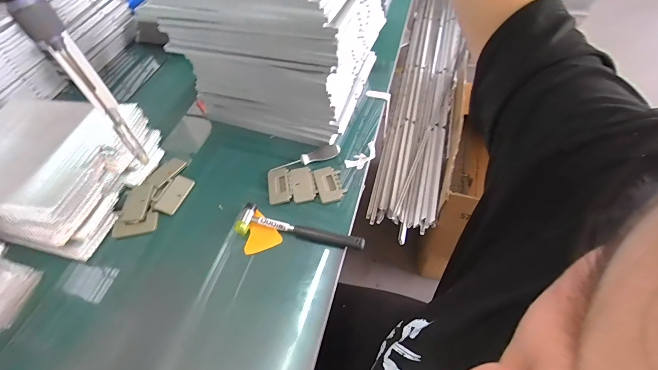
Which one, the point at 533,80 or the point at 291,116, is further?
the point at 291,116

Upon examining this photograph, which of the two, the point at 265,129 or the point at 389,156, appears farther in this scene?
the point at 389,156

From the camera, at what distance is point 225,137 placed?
34.49 inches

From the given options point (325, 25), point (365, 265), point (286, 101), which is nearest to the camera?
point (325, 25)

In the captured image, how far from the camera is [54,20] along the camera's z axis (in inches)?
9.94

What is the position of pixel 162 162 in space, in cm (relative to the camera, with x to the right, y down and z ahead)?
(-38.8, -5.3, 75.6)

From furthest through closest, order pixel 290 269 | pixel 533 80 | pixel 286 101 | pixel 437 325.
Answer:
pixel 290 269
pixel 286 101
pixel 533 80
pixel 437 325

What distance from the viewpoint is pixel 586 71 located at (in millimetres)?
265

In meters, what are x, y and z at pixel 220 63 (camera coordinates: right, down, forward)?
(-0.212, -0.238, 0.634)

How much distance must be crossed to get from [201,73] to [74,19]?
52.7 centimetres

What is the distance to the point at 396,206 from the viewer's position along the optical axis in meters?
0.835

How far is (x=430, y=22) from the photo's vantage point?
127.1 centimetres

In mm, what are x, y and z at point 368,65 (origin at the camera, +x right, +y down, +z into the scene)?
(99, -295, 802)

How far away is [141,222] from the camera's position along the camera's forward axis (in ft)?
2.109

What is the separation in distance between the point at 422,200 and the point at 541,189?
581mm

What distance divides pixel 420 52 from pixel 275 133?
2.328 feet

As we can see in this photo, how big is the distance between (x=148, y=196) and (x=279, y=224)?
0.286m

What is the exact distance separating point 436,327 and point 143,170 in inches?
27.10

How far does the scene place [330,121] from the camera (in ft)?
2.241

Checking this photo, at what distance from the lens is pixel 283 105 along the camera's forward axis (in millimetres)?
684

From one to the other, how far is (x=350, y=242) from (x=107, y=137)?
518mm

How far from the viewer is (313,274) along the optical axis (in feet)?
2.397

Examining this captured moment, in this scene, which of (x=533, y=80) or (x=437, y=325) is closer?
(x=437, y=325)
